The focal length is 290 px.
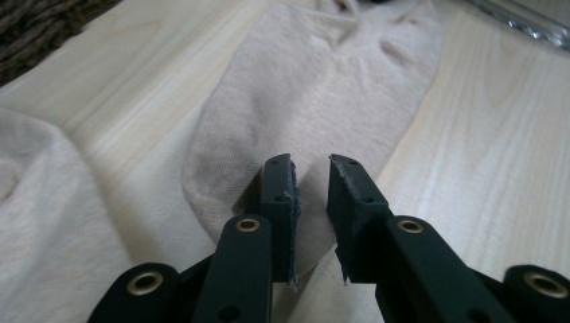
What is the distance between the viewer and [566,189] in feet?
0.428

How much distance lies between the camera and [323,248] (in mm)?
93

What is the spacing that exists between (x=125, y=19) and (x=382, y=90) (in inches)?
5.30

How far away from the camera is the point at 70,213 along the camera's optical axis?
9.0cm

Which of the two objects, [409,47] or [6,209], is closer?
[6,209]

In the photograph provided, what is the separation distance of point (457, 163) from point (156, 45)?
0.153m

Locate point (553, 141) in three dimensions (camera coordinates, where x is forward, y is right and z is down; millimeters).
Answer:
(141, 131, -9)

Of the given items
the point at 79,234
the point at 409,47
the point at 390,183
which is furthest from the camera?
the point at 409,47

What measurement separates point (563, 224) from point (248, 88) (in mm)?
144

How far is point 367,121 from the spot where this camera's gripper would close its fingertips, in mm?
42

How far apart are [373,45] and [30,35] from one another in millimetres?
155

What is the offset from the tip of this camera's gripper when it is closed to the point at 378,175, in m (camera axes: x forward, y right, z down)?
(0.010, 0.030, -0.001)

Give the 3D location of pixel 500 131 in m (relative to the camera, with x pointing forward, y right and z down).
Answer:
(0.141, 0.105, -0.015)

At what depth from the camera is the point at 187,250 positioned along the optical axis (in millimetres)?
104

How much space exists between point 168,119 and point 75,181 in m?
0.042

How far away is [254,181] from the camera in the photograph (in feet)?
0.328

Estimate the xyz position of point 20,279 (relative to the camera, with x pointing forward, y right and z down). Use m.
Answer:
(0.082, -0.075, 0.033)

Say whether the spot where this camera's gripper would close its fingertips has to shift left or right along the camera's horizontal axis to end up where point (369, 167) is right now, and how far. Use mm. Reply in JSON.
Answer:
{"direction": "right", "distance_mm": 25}

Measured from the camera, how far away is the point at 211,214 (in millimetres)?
93

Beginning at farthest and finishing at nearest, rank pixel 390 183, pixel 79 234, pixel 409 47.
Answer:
pixel 409 47 → pixel 390 183 → pixel 79 234

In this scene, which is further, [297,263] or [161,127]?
[161,127]

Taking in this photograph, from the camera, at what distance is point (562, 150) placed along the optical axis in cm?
14.0

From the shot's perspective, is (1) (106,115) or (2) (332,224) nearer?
(2) (332,224)

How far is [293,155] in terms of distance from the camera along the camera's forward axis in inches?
4.27

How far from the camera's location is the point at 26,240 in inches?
3.96

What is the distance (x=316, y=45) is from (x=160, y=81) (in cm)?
7.6

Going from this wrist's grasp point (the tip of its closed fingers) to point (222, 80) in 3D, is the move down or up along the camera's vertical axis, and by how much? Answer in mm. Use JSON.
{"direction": "up", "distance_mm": 42}
